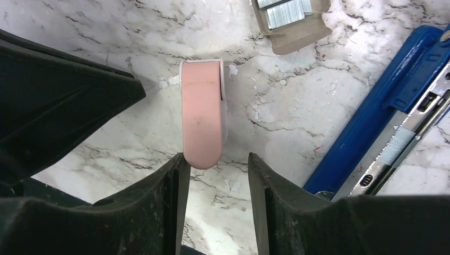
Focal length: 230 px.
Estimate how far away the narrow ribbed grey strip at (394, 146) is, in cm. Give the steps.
Physical span: about 2.3 cm
Endpoints: (383, 162), (408, 129)
Span in pixels = sqrt((408 - 383)^2 + (162 - 129)^2) = 41 px
Distance = focal length * physical span / span in pixels = 230 * 2.3 / 41 = 12.9 cm
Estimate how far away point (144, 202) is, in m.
0.074
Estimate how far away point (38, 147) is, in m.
0.119
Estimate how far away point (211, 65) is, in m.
0.133
